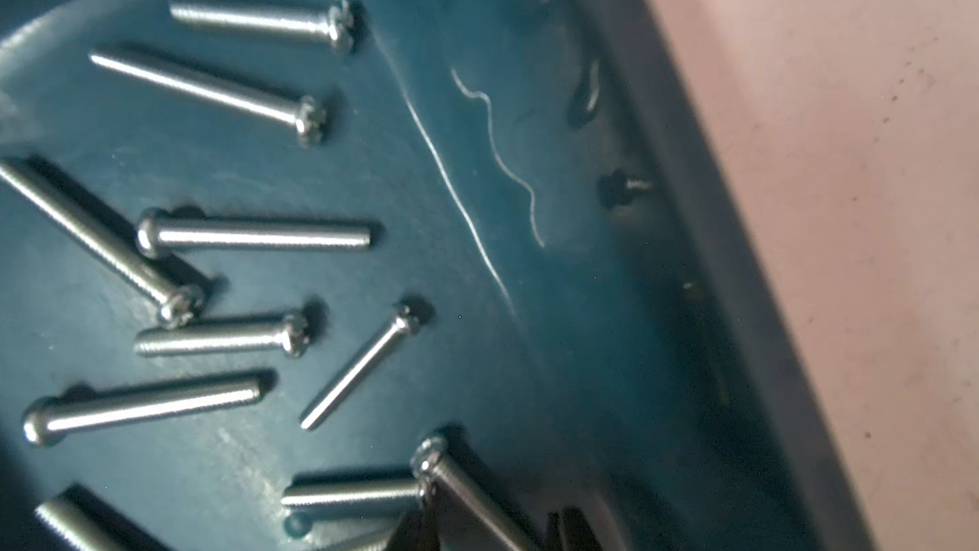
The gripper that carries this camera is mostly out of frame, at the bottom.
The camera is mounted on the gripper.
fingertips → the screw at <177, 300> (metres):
0.081
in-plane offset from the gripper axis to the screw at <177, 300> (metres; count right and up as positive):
[-0.067, 0.042]
